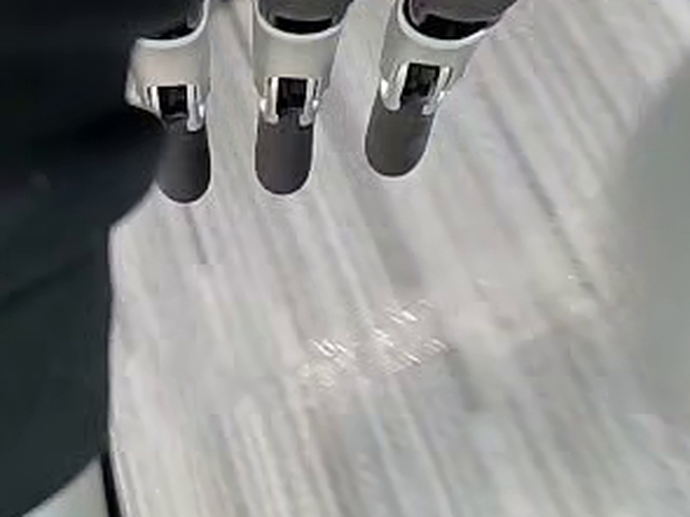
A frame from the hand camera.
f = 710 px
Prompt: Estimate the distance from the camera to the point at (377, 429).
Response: 63.6 cm or so.

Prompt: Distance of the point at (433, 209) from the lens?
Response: 63.3 cm.

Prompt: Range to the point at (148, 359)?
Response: The depth is 76.3 cm.

